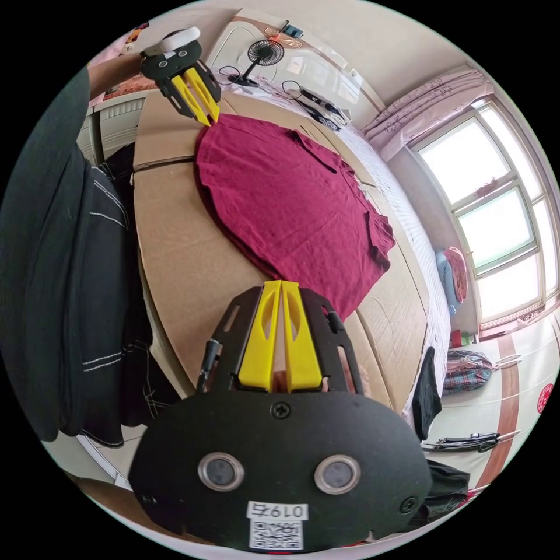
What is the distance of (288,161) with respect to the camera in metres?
0.438

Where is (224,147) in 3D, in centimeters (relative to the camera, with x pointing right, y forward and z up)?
(-14.2, 33.2, 35.7)

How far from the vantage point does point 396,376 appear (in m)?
0.409

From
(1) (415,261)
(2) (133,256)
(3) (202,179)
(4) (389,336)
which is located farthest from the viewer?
(1) (415,261)

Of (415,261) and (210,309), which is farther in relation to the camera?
(415,261)

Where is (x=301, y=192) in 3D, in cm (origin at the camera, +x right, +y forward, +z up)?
(6.4, 41.3, 24.9)

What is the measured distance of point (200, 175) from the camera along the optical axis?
280mm

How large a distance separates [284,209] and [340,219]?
211mm

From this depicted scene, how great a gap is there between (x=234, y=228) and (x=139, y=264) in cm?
17.7

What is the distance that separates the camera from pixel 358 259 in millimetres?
449

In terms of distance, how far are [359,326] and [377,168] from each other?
6.797 feet

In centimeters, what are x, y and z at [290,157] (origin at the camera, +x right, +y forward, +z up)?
(3.8, 45.4, 41.6)

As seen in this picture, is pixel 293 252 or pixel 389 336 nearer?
pixel 293 252

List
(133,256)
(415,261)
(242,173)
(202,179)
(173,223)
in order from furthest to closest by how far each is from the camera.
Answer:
1. (415,261)
2. (242,173)
3. (202,179)
4. (173,223)
5. (133,256)

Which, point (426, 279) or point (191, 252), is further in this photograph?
point (426, 279)

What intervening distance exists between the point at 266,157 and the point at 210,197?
23.9 centimetres

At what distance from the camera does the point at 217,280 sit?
25.1cm

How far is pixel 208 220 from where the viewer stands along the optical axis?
10.79 inches

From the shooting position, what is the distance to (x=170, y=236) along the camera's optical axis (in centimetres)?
23.4

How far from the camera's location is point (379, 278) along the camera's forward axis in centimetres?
48.4

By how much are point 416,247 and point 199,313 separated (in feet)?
5.748

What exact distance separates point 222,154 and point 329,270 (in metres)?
0.389

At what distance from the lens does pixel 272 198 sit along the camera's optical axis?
0.352m
